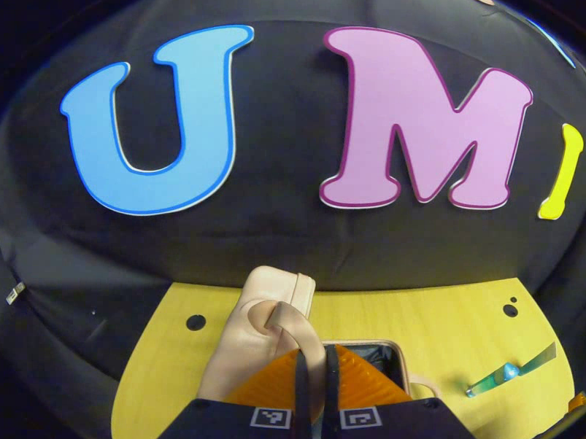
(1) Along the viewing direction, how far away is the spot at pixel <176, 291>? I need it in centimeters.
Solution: 60.6 centimeters
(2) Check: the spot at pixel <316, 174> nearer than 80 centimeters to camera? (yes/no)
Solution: Yes
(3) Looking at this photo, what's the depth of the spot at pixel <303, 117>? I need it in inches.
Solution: 10.6 inches
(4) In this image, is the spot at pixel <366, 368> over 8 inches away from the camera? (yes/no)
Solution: No
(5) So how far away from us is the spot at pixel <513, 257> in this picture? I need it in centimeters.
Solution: 42.5 centimeters
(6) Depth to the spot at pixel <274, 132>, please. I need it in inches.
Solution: 11.1 inches
